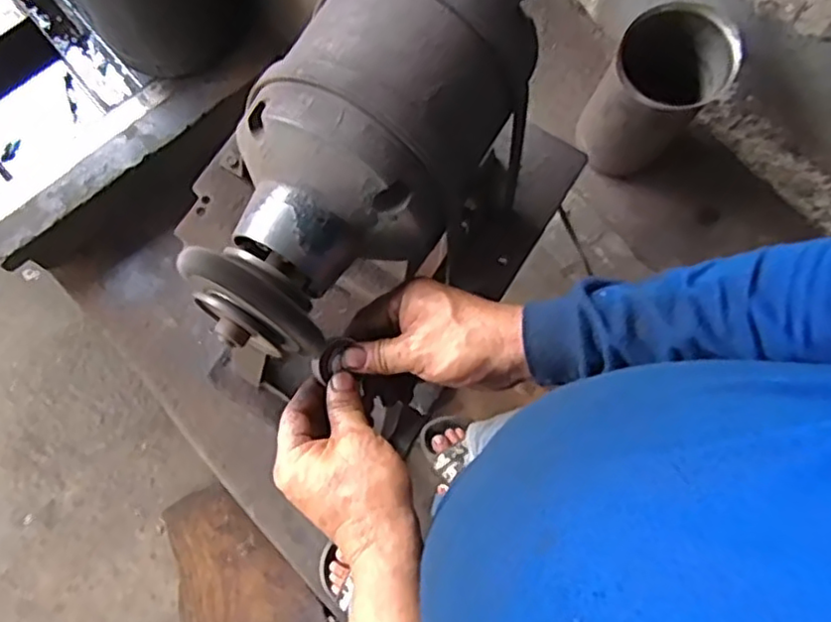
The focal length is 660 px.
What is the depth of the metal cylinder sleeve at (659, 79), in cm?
82.0
